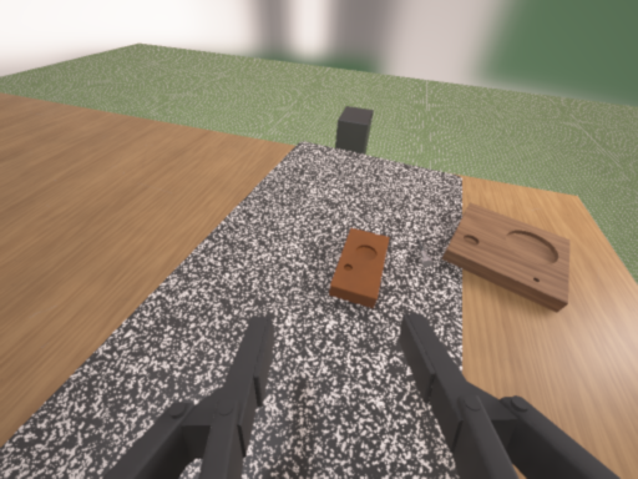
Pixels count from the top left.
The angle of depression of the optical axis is 45°.
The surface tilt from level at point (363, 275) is 0°.
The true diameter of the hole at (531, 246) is 4.6 centimetres.
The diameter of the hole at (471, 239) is 1.4 centimetres.
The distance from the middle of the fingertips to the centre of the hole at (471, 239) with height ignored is 19.0 centimetres.
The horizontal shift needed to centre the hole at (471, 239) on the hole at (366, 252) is 10.9 centimetres.
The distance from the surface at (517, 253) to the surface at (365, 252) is 14.9 centimetres.
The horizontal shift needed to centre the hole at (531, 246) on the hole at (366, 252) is 16.4 centimetres.
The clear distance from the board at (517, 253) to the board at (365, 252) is 5.4 centimetres.
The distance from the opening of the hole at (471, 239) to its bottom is 0.4 centimetres.
